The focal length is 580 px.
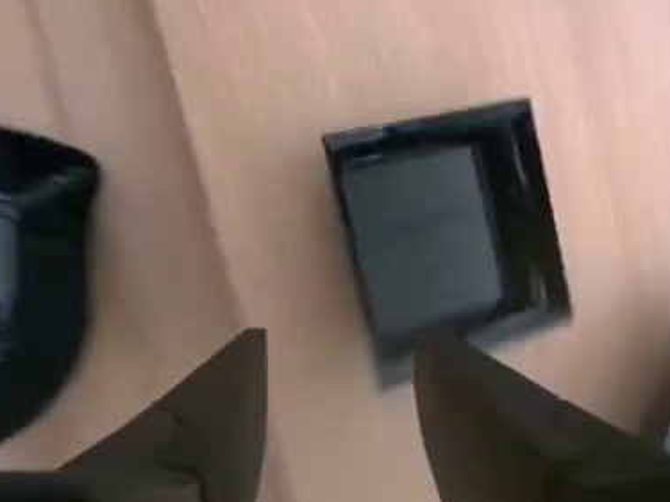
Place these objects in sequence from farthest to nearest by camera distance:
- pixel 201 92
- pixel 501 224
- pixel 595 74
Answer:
pixel 595 74 → pixel 501 224 → pixel 201 92

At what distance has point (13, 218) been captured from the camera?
0.142 metres

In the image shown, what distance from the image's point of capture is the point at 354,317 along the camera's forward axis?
157 millimetres

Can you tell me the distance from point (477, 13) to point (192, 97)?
3.53 inches

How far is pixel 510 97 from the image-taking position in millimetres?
178

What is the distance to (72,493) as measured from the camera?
34 mm

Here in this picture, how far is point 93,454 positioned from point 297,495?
0.102 metres

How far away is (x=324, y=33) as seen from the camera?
0.155m

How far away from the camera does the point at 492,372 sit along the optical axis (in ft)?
0.285

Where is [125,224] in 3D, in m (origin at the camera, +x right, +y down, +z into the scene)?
(-0.065, -0.008, 0.176)

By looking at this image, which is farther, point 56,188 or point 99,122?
point 99,122

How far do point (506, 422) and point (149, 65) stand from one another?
15.6cm

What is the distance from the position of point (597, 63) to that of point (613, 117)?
18 mm

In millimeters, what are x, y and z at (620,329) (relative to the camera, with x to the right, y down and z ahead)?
(91, 25, 192)

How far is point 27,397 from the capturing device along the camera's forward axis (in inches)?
5.51

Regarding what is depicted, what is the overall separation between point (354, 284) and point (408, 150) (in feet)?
0.124

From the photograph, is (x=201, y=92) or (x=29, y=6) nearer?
(x=201, y=92)

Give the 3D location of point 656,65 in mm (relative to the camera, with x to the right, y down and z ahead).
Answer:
(107, -62, 202)

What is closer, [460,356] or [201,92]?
[460,356]

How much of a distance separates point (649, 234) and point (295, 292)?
124 millimetres

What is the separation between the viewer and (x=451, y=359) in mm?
91

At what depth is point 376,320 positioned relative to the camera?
5.96 inches

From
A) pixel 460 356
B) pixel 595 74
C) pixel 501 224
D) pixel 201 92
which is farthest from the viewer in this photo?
pixel 595 74
